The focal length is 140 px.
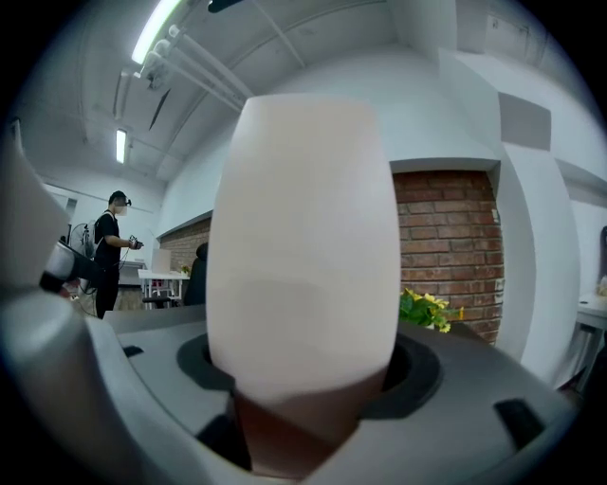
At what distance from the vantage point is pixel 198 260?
1.131 metres

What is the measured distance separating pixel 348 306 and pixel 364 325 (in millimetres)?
10

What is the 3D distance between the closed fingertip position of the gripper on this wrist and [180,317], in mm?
648

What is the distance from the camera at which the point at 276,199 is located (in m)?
0.051

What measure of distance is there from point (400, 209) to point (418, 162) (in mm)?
222

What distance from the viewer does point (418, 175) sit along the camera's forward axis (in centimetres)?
54.3

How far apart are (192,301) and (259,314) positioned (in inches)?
53.23

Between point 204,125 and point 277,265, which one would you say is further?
point 204,125

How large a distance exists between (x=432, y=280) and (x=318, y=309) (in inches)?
27.49

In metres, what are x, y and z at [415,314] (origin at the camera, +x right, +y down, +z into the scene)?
(0.317, 0.207, 0.324)

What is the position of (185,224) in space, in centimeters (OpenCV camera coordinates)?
(-163.0, -23.2, 161.2)

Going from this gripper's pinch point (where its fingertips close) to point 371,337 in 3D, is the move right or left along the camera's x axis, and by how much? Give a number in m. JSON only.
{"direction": "right", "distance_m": 0.032}

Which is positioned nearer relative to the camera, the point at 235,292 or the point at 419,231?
the point at 235,292

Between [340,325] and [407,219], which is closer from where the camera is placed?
[340,325]

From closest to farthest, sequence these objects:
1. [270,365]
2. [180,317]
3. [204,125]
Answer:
1. [270,365]
2. [180,317]
3. [204,125]

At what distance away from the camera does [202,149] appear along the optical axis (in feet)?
5.748

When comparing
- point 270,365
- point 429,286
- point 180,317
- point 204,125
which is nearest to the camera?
point 270,365

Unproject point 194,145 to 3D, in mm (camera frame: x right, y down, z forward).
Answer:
(-2169, -1906, 2083)

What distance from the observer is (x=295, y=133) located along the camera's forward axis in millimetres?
53

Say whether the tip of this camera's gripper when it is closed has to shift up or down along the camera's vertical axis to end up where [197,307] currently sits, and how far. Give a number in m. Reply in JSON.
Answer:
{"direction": "down", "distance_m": 0.279}

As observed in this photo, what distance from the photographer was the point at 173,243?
2.086 m

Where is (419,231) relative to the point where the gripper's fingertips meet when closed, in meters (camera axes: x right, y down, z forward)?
(0.507, -0.098, 0.421)

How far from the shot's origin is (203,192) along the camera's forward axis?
1315mm

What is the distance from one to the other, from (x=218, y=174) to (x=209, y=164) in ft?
1.547

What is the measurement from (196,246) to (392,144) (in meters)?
2.001

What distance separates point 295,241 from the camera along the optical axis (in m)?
0.049

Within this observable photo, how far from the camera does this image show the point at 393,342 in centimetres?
4.5
